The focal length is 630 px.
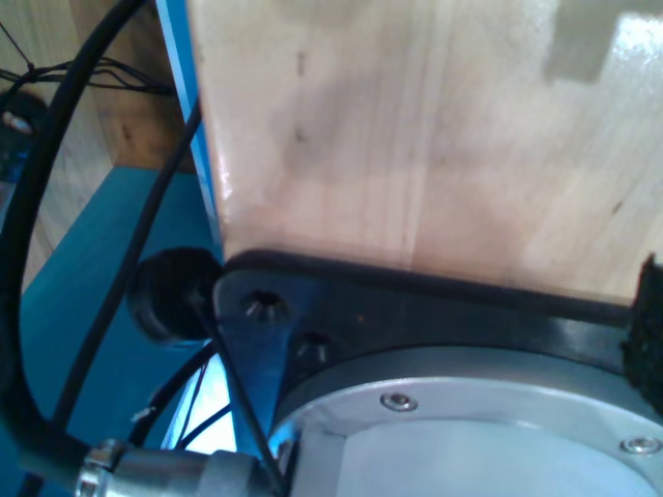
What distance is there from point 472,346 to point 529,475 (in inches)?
1.29

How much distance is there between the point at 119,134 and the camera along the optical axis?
1146mm

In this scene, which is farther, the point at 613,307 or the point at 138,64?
the point at 138,64

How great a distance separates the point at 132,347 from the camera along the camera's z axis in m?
0.893

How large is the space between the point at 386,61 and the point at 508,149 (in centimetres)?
2.5

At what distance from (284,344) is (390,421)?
30 mm

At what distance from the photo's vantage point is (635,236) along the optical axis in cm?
11.1

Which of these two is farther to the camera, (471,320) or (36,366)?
(36,366)

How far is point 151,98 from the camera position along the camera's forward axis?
1.073 meters

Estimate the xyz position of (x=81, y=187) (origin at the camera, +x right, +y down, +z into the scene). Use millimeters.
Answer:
(-490, -128, 1258)

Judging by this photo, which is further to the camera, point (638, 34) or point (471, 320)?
point (471, 320)

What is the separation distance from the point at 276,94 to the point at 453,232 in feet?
0.135

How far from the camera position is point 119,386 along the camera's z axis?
86.4 centimetres

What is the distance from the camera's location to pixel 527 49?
0.091 m

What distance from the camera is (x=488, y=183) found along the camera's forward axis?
0.357 ft

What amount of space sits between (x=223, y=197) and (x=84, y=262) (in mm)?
1028

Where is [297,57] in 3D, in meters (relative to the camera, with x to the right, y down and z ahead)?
(-0.005, -0.031, 0.099)

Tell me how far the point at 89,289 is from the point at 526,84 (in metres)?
1.029

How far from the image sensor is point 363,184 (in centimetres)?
11.5

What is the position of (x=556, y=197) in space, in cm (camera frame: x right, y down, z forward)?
(3.9, -0.9, 10.8)

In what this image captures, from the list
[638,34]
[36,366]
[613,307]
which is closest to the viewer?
[638,34]

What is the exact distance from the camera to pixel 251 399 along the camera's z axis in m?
0.166

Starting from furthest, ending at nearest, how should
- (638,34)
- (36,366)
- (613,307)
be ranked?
(36,366) → (613,307) → (638,34)
